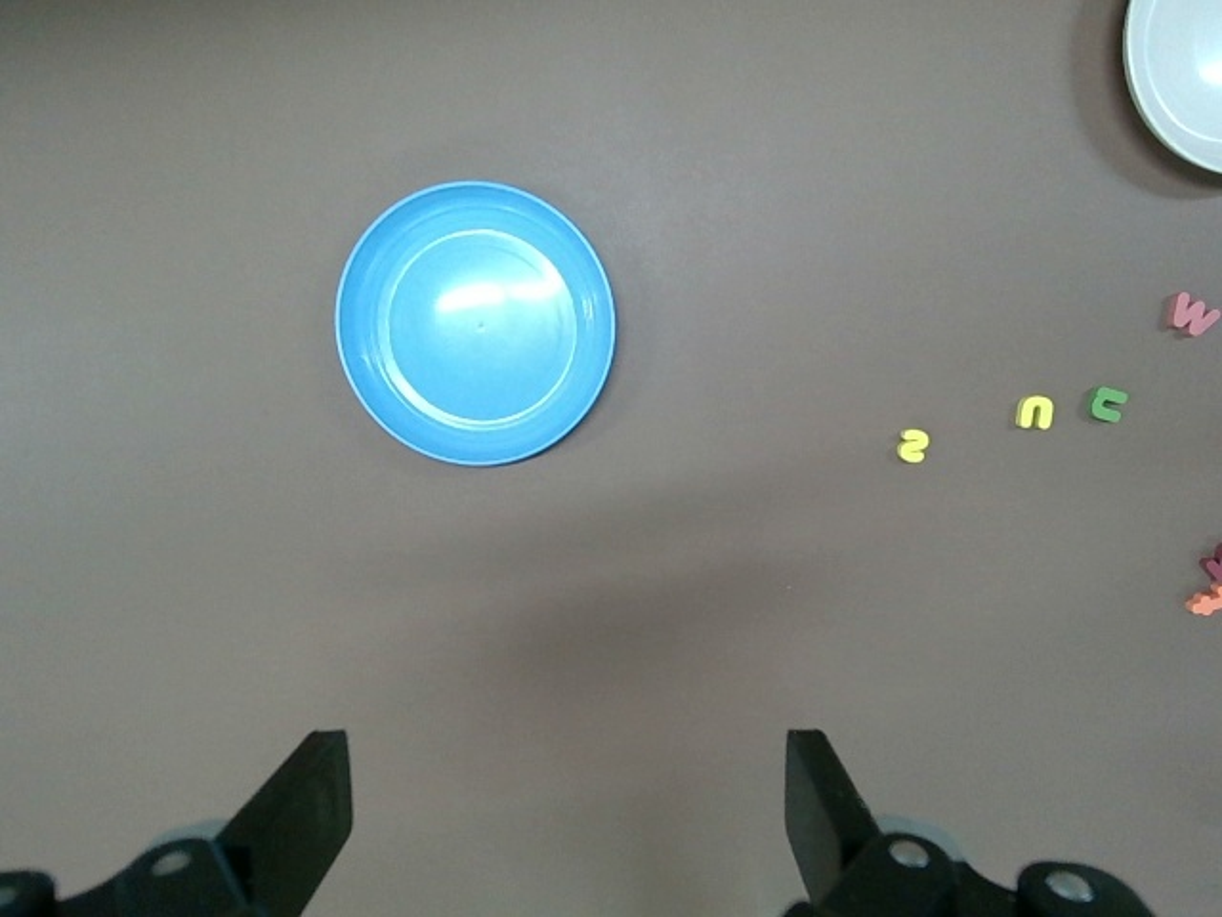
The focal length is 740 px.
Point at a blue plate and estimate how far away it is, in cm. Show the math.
Position in the image: (472, 304)
Edges: (475, 182), (475, 465)
Size in the image = 465 - 182 = 283 px
Physical size ≈ 19.6 cm
Depth = focal length · physical size / size in the image = 740 · 19.6 / 283 = 51.3 cm
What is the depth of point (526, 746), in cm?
59.2
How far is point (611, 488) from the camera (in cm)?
56.0
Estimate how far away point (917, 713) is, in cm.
59.1
